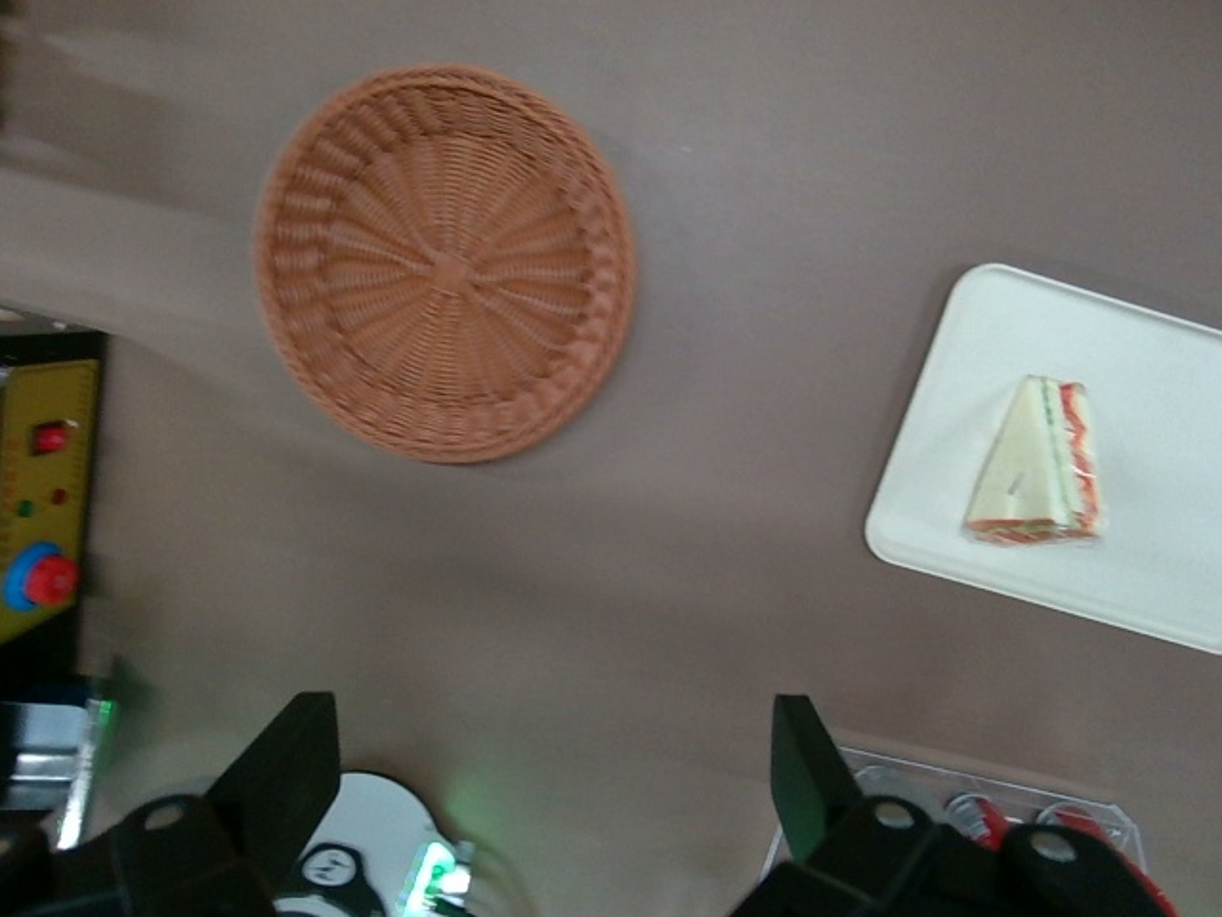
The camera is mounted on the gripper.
Suppose the reddish-brown wicker basket located at x=447, y=264 gets the label 'larger item' and the sandwich located at x=1035, y=470 gets 'smaller item'. Is that labeling mistaken?
No.
Which one could be packed into the other's tight-fitting case, the sandwich located at x=1035, y=470 or the reddish-brown wicker basket located at x=447, y=264?
The sandwich.
